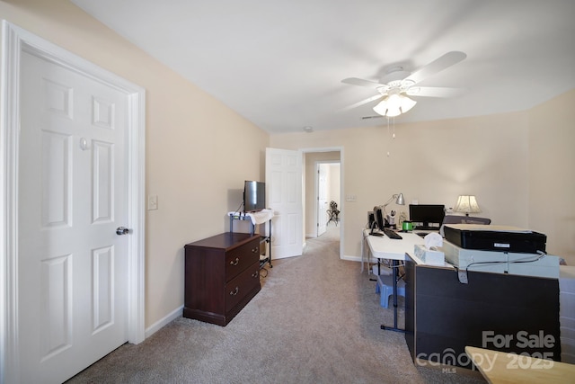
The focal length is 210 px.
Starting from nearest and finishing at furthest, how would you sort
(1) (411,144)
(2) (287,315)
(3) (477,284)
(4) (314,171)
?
(3) (477,284), (2) (287,315), (1) (411,144), (4) (314,171)

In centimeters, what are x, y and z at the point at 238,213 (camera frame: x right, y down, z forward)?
(-67, 30, 285)

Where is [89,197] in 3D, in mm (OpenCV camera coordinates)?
(-1409, 38, 1471)

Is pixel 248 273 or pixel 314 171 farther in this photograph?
pixel 314 171

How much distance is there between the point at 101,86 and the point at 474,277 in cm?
295

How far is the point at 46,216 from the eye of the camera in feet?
4.14

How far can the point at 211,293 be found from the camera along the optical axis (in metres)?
2.01

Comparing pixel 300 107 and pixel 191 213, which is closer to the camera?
pixel 191 213

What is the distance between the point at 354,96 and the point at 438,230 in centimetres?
229

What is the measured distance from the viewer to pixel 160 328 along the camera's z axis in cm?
190

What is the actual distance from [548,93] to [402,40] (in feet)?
8.03

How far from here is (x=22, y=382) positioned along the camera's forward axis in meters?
1.15

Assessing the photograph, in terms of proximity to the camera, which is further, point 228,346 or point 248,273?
point 248,273

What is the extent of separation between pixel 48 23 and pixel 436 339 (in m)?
3.18

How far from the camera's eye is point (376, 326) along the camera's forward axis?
196 cm

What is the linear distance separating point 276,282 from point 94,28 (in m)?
3.06

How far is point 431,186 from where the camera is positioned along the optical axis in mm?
3496

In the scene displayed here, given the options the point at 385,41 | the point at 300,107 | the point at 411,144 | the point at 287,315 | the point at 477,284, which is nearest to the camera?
the point at 477,284

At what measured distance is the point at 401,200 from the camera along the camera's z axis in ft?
9.97

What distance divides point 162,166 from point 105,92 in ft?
2.20

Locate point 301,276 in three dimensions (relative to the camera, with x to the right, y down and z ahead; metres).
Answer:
(0.21, 1.27, 3.11)

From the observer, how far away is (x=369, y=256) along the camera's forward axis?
144 inches

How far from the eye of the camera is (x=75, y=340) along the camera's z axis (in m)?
1.40
